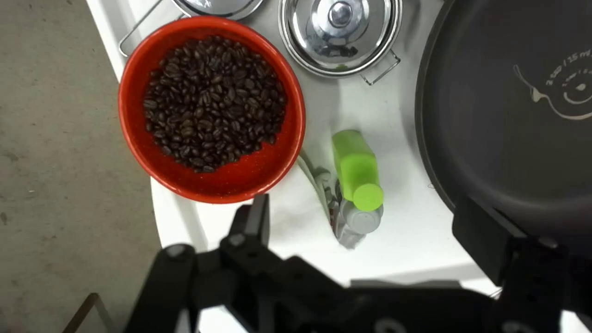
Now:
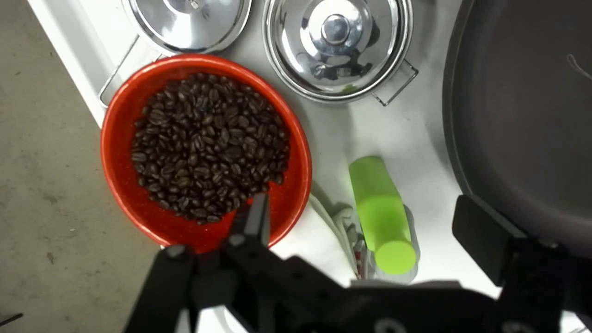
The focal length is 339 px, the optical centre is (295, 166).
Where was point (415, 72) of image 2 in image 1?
[397, 60]
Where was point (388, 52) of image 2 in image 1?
[377, 43]
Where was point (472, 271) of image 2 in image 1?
[422, 238]
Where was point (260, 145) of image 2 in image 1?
[260, 107]
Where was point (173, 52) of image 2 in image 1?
[195, 14]
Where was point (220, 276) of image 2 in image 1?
on the gripper
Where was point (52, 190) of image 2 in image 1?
[13, 147]
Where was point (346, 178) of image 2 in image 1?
[328, 146]
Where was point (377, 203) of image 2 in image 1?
[357, 157]
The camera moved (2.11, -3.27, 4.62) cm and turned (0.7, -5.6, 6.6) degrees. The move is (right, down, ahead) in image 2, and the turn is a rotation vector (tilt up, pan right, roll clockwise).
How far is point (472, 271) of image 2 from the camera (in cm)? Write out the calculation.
Match in image 1: (422, 238)
Lens distortion: small
With the camera's turn undone = (422, 238) rotated by (-0.7, 5.6, -6.6) degrees = (470, 228)
Disparity in y = 228 − 271 = -43 px
Pixels from centre = 228 − 166 = 62 px
Depth = (focal length × move down − pixels from centre × move ahead) / disparity = (339 × (-3.27) − 62 × 4.62) / (-43) = (-1108.53 − 286.44) / (-43) = -1394.97 / (-43) = 32.4 cm
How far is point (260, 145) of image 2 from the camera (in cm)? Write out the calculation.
Match in image 1: (260, 107)
Lens distortion: small
With the camera's turn undone = (260, 107) rotated by (-0.7, 5.6, -6.6) degrees = (287, 114)
Disparity in y = 114 − 145 = -31 px
Pixels from centre = 114 − 166 = -52 px
Depth = (focal length × move down − pixels from centre × move ahead) / disparity = (339 × (-3.27) − (-52) × 4.62) / (-31) = (-1108.53 − (-240.24)) / (-31) = -868.29 / (-31) = 28.0 cm
